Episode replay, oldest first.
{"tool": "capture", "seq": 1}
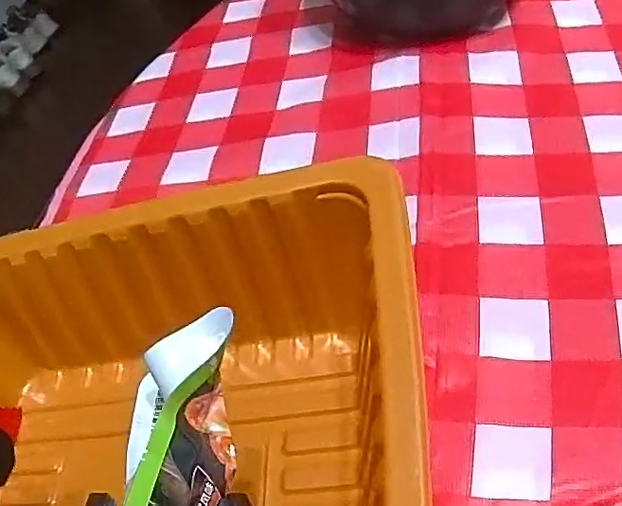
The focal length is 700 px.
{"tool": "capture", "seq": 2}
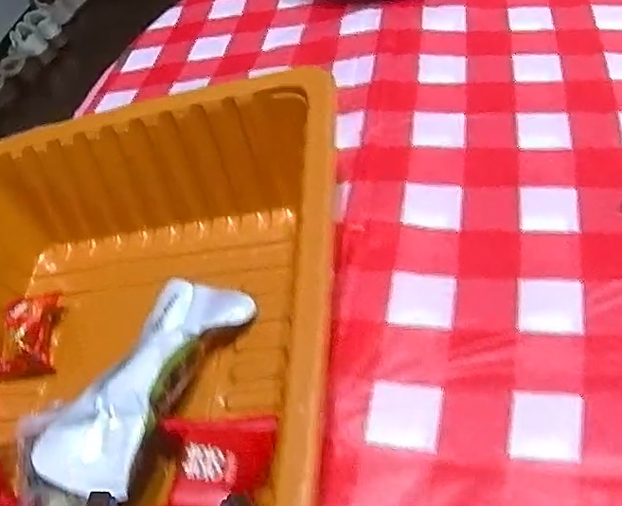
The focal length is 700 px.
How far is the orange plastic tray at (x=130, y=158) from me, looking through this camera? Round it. 0.36 m.
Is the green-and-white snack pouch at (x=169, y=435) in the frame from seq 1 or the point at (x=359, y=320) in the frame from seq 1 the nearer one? The green-and-white snack pouch at (x=169, y=435) in the frame from seq 1.
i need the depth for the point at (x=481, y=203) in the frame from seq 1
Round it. 0.31 m.
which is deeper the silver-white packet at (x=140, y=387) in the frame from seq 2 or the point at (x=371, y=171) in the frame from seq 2 The point at (x=371, y=171) in the frame from seq 2.
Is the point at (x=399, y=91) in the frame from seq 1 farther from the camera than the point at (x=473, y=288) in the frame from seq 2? Yes.
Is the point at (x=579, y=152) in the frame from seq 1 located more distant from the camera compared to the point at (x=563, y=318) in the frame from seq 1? Yes.
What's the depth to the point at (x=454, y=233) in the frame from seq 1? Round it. 0.31 m.
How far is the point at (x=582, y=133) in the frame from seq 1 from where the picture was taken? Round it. 0.33 m.
